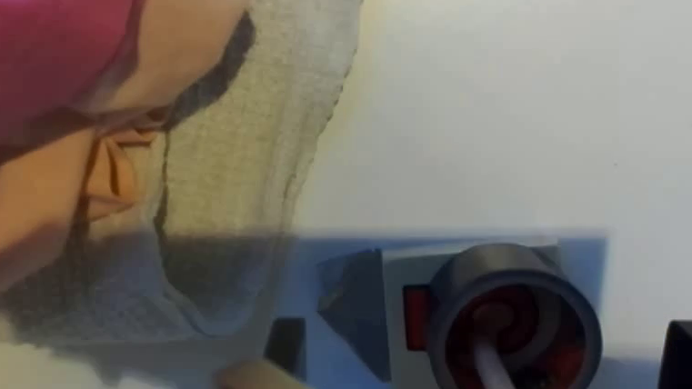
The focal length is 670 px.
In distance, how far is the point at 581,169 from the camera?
0.205m

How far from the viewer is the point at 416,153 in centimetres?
20.7

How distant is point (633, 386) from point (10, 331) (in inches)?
7.98

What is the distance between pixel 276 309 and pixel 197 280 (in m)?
0.027

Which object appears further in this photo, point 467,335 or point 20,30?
point 467,335

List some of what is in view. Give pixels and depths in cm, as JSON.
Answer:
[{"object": "pale peg", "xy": [496, 374], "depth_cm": 17.2}]

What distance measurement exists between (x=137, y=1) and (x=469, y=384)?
12.8 cm

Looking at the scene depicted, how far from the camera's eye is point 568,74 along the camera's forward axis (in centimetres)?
20.1

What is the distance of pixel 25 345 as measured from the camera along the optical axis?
8.62 inches

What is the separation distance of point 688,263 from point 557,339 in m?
0.054

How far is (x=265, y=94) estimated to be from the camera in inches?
7.94

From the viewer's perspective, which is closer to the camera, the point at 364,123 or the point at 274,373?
the point at 274,373

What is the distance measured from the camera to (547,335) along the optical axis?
19.2cm

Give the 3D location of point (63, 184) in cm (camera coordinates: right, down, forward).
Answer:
(-7.7, -0.2, 18.5)

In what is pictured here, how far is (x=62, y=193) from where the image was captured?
18.5cm

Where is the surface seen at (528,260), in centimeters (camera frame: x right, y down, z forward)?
(4.9, 1.8, 17.8)

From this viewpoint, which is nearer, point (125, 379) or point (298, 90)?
point (298, 90)

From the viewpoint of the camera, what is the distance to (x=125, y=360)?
21.9 cm
